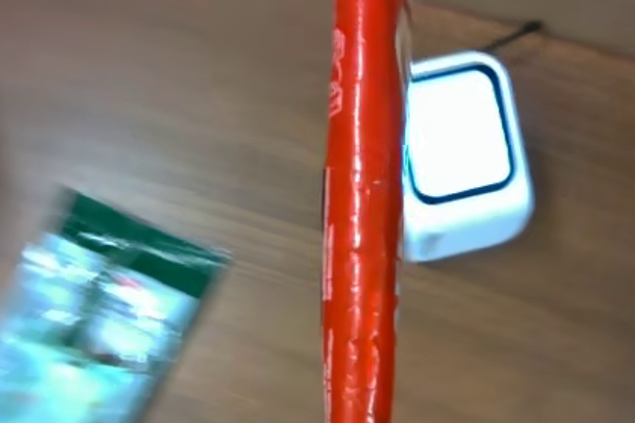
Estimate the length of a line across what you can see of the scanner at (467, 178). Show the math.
True size ≈ 14.0 cm
Edge pixels: (465, 50), (469, 251)
Size in the image = √((469 − 465)² + (251 − 50)²) = 201 px
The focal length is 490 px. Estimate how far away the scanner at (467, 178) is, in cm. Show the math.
Distance from the camera = focal length × true size ÷ size in the image = 490 × 14.0 ÷ 201 = 34.1 cm
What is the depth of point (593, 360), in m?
0.362
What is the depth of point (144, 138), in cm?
41.7
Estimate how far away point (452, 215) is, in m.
0.329
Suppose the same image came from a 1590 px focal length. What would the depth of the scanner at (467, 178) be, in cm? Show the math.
Distance from the camera = focal length × true size ÷ size in the image = 1590 × 14.0 ÷ 201 = 110.7 cm
